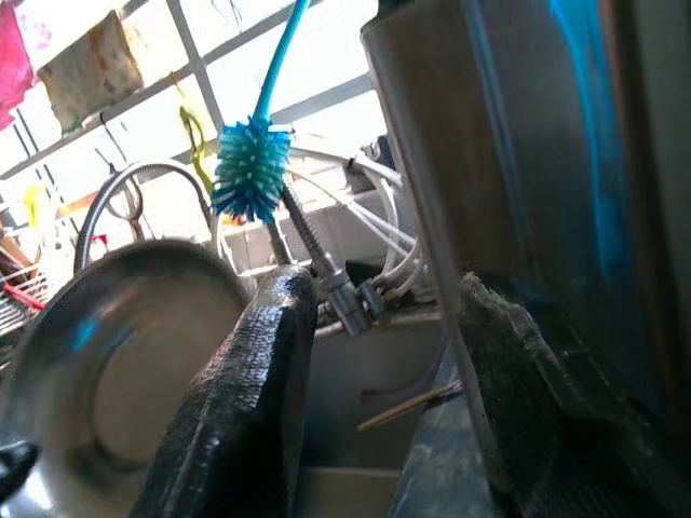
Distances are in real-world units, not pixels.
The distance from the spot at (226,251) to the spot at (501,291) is 53.6 centimetres.
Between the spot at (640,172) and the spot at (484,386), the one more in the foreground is the spot at (484,386).
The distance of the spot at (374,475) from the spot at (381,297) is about 32.4 centimetres.
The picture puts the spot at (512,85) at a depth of 13.8 centimetres.
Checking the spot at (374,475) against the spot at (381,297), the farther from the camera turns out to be the spot at (374,475).
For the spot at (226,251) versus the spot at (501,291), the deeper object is the spot at (226,251).
